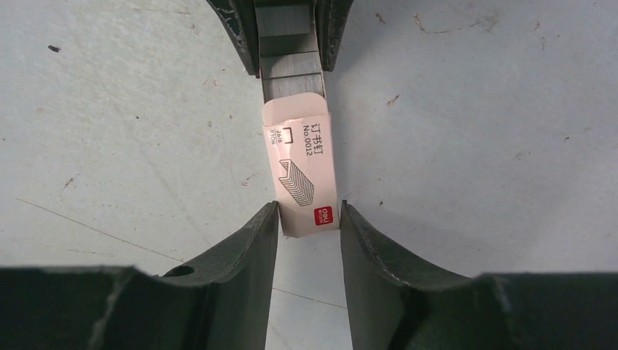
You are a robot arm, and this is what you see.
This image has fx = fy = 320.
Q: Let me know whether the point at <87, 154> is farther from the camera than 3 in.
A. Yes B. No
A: A
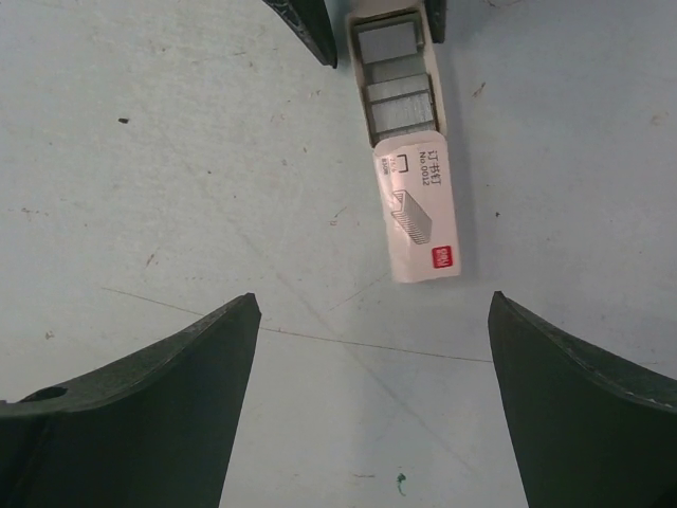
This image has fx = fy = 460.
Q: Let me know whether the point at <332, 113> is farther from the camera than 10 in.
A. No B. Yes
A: A
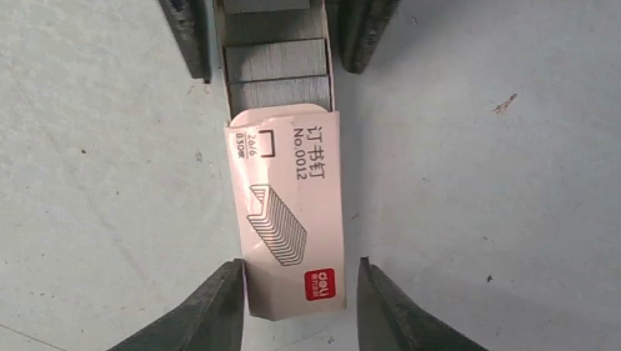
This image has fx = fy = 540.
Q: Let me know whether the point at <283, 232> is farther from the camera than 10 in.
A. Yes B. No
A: B
